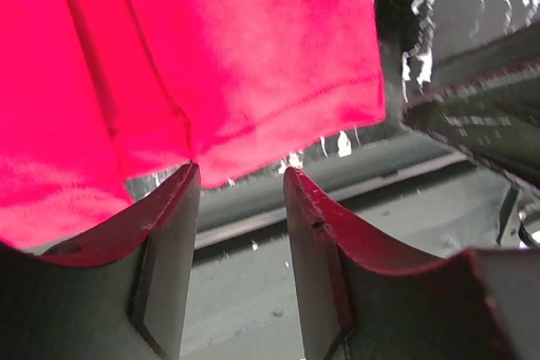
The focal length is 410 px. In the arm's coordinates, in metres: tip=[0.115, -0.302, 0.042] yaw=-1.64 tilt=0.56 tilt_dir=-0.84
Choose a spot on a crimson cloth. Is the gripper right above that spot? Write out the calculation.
Crimson cloth: at (114, 24)
Where the gripper would land: (219, 149)
Gap right in the image ≈ -0.035 m
Gap up in the image ≈ 0.053 m
Image right, in the arm's axes = (cos(yaw), sin(yaw)) = (cos(-1.64), sin(-1.64)) = (-0.069, -0.998)
Image up, in the arm's axes = (-sin(yaw), cos(yaw)) = (0.998, -0.069)
Move = gap right * image right + gap up * image up = -0.035 * (-0.069, -0.998) + 0.053 * (0.998, -0.069) = (0.055, 0.031) m
New position = tip + move = (0.115, -0.302) + (0.055, 0.031) = (0.170, -0.271) m
Length of the move = sqrt(0.055^2 + 0.031^2) = 0.063 m
Lined up (within 0.02 m)? 0.063 >= 0.02, so no
